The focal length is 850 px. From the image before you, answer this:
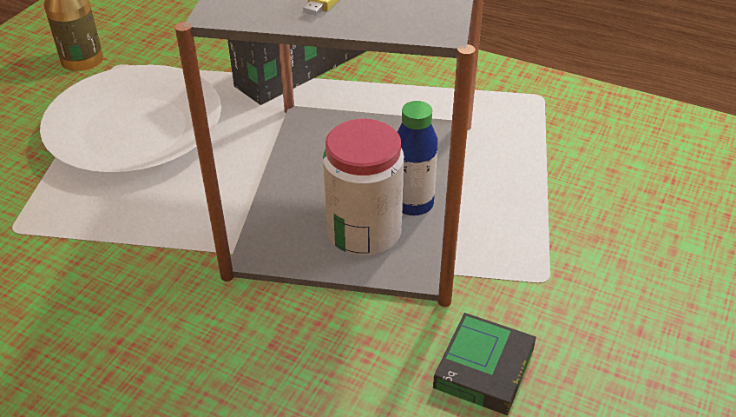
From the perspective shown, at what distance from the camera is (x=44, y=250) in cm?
88.1

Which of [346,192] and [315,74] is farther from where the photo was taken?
[315,74]

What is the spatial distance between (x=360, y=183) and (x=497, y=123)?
0.307m

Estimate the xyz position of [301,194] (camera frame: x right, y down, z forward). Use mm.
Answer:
(-73, -16, 928)

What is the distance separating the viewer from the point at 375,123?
819 millimetres

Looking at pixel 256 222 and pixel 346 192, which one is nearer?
pixel 346 192

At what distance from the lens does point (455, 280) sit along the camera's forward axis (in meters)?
0.848

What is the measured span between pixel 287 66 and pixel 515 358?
1.483ft

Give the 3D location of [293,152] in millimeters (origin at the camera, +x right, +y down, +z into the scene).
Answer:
(-86, -65, 981)

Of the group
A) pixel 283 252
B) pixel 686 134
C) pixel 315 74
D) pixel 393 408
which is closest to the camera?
pixel 393 408

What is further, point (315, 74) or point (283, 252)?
point (315, 74)

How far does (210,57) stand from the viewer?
1.144m

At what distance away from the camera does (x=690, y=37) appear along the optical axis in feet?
8.076

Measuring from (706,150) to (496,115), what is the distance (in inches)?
9.77

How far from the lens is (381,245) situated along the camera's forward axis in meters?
0.848

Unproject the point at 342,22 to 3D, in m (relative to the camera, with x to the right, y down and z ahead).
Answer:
(-0.020, -0.145, 0.659)

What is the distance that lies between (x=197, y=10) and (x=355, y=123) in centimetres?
20.5

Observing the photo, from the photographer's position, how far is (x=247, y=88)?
1.066 m

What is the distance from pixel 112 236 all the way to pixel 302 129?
257 mm

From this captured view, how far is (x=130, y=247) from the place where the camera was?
0.884m

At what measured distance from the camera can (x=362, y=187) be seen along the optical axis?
0.789m

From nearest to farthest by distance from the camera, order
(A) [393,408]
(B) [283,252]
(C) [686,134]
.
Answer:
(A) [393,408]
(B) [283,252]
(C) [686,134]

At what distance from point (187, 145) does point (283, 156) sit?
111mm
